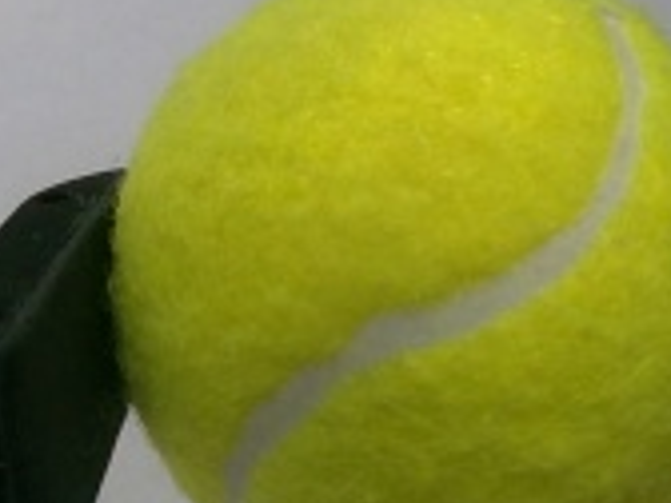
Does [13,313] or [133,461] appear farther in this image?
[133,461]

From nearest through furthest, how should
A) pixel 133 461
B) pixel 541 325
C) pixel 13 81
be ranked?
1. pixel 541 325
2. pixel 133 461
3. pixel 13 81

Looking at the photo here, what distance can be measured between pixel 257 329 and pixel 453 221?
0.020 m

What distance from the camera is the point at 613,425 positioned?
0.245 ft

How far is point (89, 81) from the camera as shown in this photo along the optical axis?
26.5 cm

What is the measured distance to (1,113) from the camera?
9.98 inches

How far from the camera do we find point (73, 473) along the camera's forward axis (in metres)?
0.088

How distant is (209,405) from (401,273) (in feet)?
0.079

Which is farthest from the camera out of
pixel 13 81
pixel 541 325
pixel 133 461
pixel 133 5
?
pixel 133 5

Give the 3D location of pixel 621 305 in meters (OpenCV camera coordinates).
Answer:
(0.025, 0.005, 0.074)

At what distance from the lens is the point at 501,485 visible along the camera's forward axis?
0.244 ft

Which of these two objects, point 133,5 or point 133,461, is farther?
point 133,5

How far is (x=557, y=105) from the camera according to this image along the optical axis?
0.249 ft

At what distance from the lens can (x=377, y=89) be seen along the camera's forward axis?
76 mm

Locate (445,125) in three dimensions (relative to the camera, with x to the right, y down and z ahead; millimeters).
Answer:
(9, -11, 74)

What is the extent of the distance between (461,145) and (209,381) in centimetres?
3.2

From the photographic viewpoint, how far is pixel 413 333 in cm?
7.3

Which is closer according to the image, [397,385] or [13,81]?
[397,385]

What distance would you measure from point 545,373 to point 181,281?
1.38 inches

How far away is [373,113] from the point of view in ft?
0.248

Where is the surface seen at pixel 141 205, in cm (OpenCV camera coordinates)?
(-2.0, -0.5, 8.9)

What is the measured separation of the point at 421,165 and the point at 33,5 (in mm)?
245
